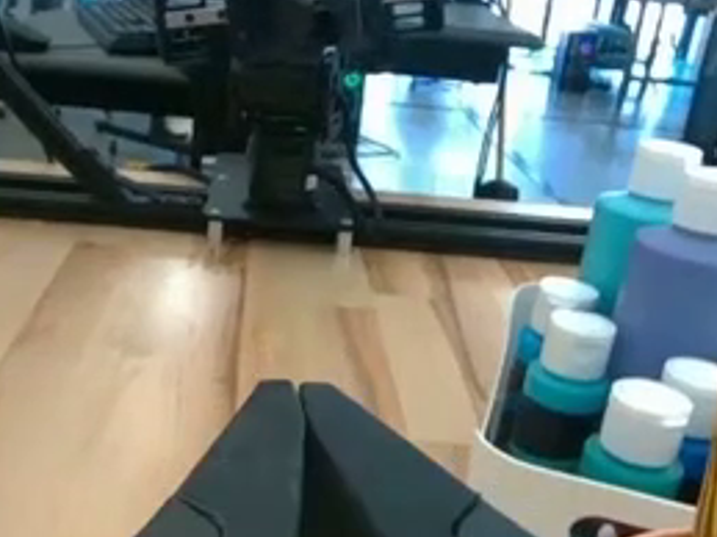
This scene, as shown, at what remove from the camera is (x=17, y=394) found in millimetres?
464

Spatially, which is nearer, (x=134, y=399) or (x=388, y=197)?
(x=134, y=399)

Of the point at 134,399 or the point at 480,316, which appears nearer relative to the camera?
the point at 134,399

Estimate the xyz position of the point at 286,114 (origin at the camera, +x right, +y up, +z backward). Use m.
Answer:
(-0.060, 0.122, -0.723)

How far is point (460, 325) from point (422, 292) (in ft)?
0.190

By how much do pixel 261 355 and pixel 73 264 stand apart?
0.635ft

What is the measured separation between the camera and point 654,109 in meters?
5.273

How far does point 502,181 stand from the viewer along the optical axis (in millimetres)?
1415

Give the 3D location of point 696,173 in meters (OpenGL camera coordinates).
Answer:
(0.132, 0.037, -0.384)

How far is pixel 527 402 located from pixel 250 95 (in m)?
0.403

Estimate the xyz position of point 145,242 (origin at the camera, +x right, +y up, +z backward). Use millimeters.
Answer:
(-175, 21, -719)

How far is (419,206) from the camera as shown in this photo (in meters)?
0.830

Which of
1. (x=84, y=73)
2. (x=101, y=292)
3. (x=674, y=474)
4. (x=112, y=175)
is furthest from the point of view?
(x=84, y=73)

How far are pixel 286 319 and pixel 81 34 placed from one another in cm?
82.8

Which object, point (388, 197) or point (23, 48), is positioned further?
point (23, 48)

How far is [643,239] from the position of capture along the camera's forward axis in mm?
388

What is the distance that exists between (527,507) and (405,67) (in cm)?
88.4

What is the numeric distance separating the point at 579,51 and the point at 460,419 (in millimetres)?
4891

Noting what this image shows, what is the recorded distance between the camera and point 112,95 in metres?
1.121

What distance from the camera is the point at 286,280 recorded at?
2.220 feet

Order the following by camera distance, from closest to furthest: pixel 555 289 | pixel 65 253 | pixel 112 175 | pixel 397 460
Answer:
pixel 397 460 < pixel 555 289 < pixel 65 253 < pixel 112 175

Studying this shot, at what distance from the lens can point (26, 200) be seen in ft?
2.387

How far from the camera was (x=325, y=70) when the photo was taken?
700mm
